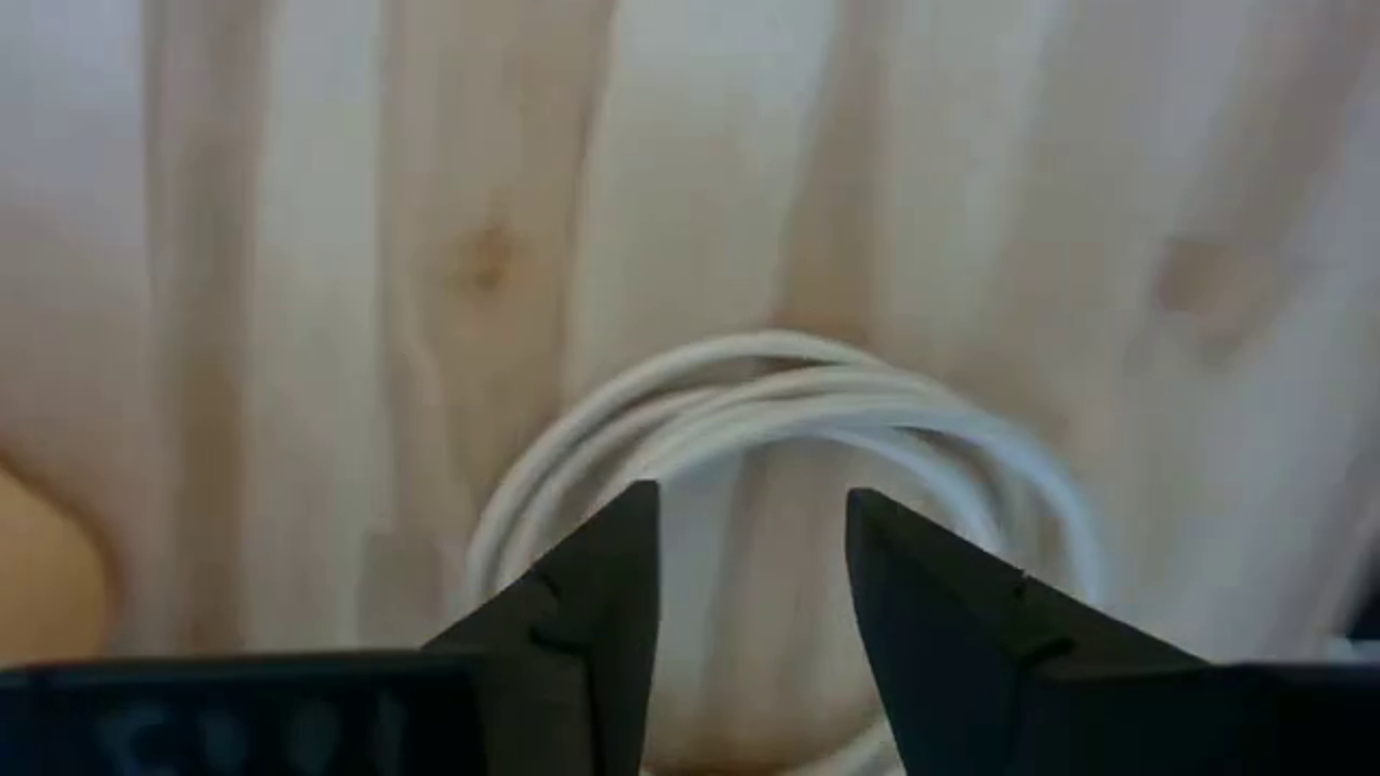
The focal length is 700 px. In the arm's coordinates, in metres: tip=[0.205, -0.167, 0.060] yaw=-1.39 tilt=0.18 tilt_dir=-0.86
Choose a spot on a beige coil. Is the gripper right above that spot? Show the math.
Beige coil: pixel (798, 462)
Where the gripper would land: (708, 427)
Offset right in the image ≈ 0.024 m
Offset up in the image ≈ -0.013 m
Image right, in the arm's axes = (cos(yaw), sin(yaw)) = (cos(-1.39), sin(-1.39)) = (0.180, -0.984)
Image up, in the arm's axes = (-sin(yaw), cos(yaw)) = (0.984, 0.180)
Move = offset right × image right + offset up × image up = 0.024 × (0.180, -0.984) + (-0.013) × (0.984, 0.180) = (-0.008, -0.026) m
Goal = tip + move = (0.205, -0.167) + (-0.008, -0.026) = (0.197, -0.193) m
Length of the move = √((-0.008)² + (-0.026)²) = 0.027 m
Lined up (within 0.02 m)? 0.027 ≥ 0.02, so no
